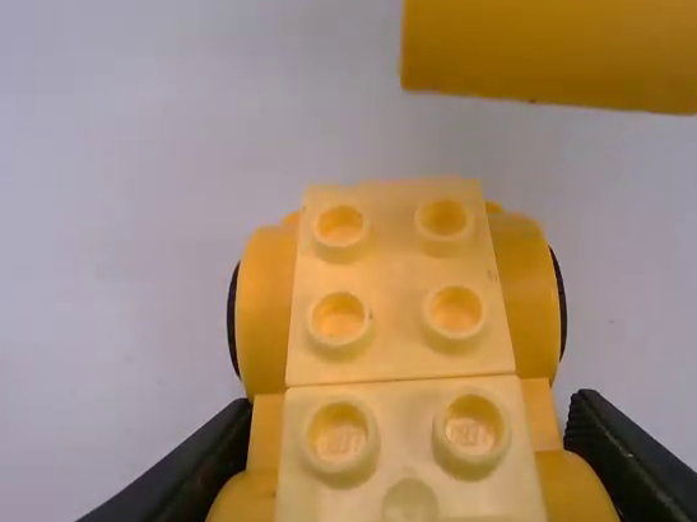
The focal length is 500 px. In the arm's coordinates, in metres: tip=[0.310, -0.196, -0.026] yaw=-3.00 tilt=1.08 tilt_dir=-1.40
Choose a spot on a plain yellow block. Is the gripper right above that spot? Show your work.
Plain yellow block: pixel (566, 17)
Where the gripper would land: (413, 424)
Gap right in the picture ≈ 0.019 m
Gap up in the picture ≈ 0.019 m
Picture right, in the arm's axes = (cos(yaw), sin(yaw)) = (cos(-3.00), sin(-3.00)) = (-0.990, -0.141)
Picture up, in the arm's axes = (-sin(yaw), cos(yaw)) = (0.141, -0.990)
Move = gap right · picture right + gap up · picture up = 0.019 · (-0.990, -0.141) + 0.019 · (0.141, -0.990) = (-0.016, -0.021) m
New position = tip + move = (0.310, -0.196) + (-0.016, -0.021) = (0.294, -0.217) m
Distance to move = √((-0.016)² + (-0.021)²) = 0.026 m
Lined up (within 0.02 m)? 0.026 ≥ 0.02, so no
